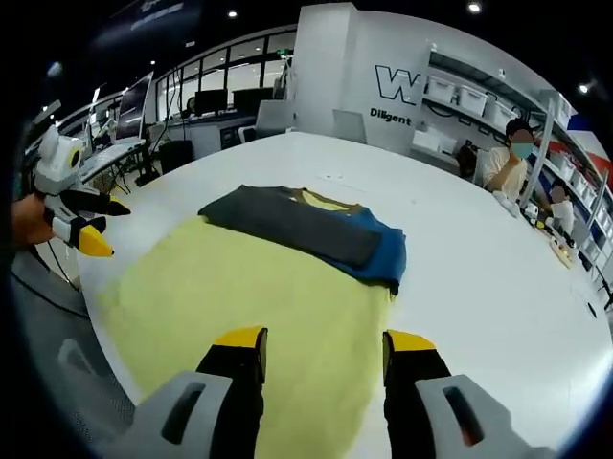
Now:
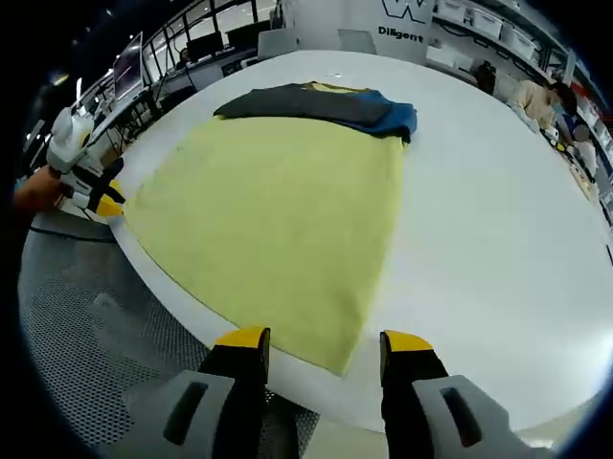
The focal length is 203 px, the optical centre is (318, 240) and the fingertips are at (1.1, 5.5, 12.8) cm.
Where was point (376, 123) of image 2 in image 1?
[364, 265]
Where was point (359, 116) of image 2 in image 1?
[347, 253]
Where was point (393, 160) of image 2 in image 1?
[378, 319]
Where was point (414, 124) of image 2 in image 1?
[403, 264]
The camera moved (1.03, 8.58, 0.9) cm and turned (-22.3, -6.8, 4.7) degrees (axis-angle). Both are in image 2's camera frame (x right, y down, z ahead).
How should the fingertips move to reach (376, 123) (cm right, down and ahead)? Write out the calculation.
Same point in image 1: (364, 265)
Lens distortion: too large to triangulate
Estimated depth ≈ 23.8 cm
Right of the camera ≈ 8.0 cm
Down from the camera ≈ -16.1 cm
Offset = (right, down, depth) - fingertips = (8.0, -16.1, 23.8) - (1.1, 5.5, 12.8) = (6.9, -21.6, 11.0) cm
Would the fingertips close on that exact spot? no
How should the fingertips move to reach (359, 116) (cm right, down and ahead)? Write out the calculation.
Same point in image 1: (347, 253)
Lens distortion: too large to triangulate
Estimated depth ≈ 25.0 cm
Right of the camera ≈ 5.9 cm
Down from the camera ≈ -18.0 cm
Offset = (right, down, depth) - fingertips = (5.9, -18.0, 25.0) - (1.1, 5.5, 12.8) = (4.8, -23.5, 12.2) cm
Would the fingertips close on that exact spot? no
